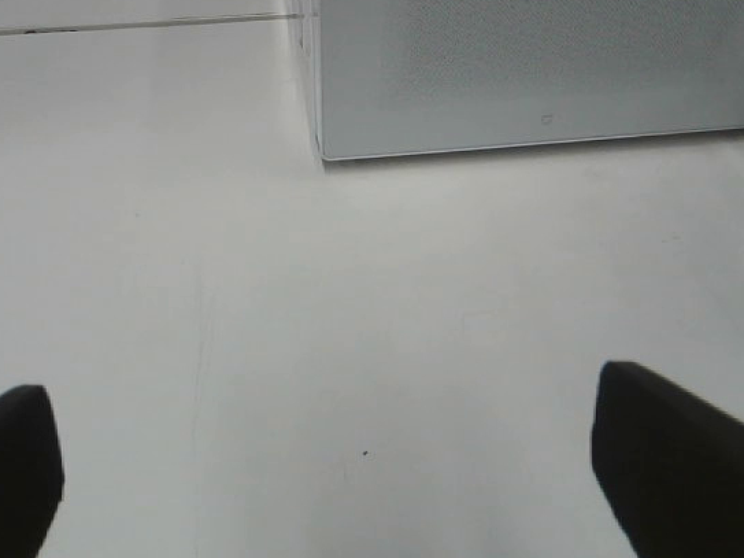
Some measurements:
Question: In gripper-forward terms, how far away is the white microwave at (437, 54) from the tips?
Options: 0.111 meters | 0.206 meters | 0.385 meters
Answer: 0.385 meters

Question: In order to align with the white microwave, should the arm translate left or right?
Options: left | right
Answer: right

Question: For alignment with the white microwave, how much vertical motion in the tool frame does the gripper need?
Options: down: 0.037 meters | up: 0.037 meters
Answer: up: 0.037 meters

